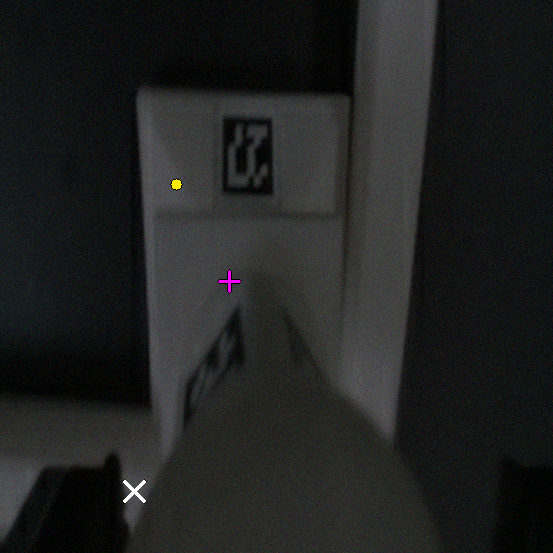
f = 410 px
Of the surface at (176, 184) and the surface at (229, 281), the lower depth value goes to the surface at (229, 281).
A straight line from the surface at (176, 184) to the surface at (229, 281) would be 5 cm long.
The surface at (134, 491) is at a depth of 17 cm.
